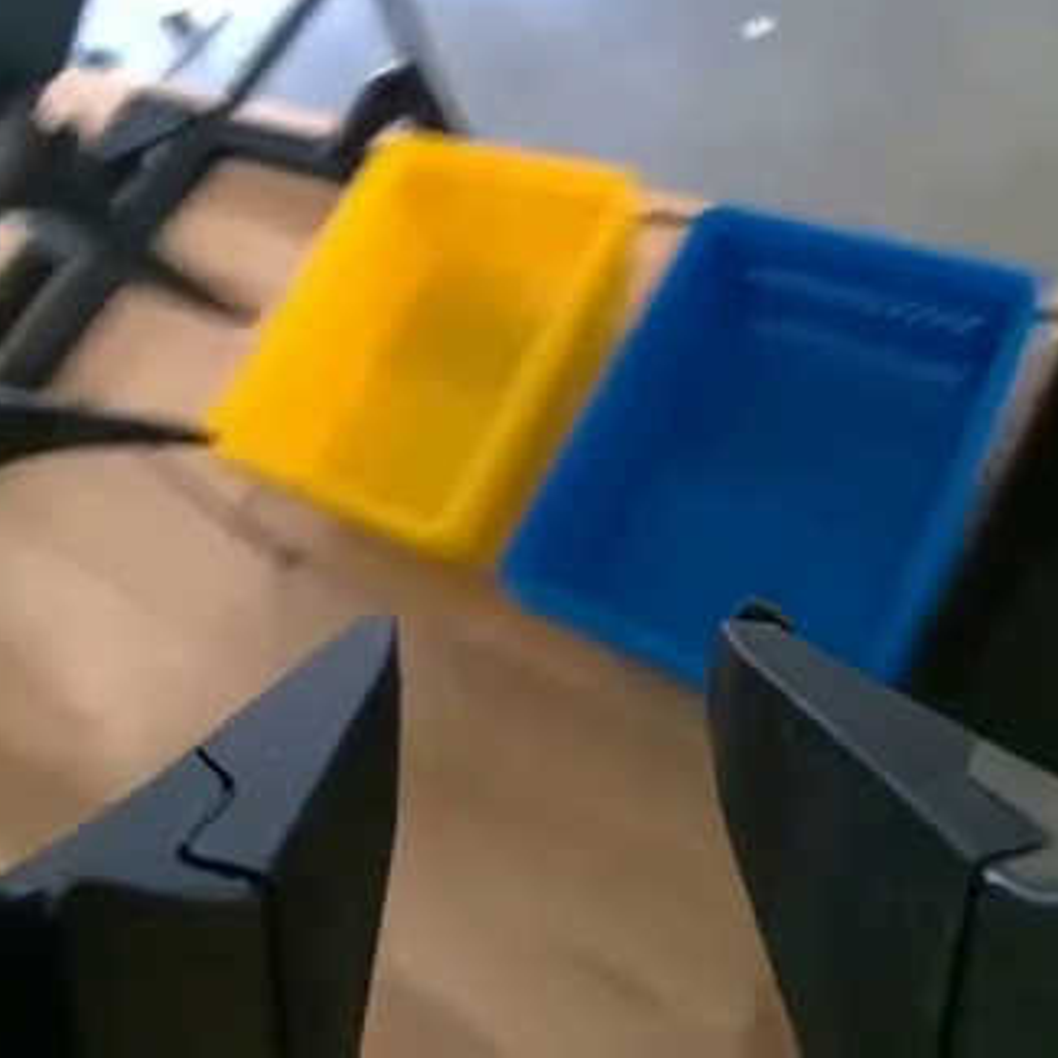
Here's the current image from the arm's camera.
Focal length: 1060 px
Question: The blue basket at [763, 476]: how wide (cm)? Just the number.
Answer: 14.2

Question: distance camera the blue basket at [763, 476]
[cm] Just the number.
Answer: 42.2

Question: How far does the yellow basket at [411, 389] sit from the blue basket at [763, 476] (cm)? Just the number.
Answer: 16.6

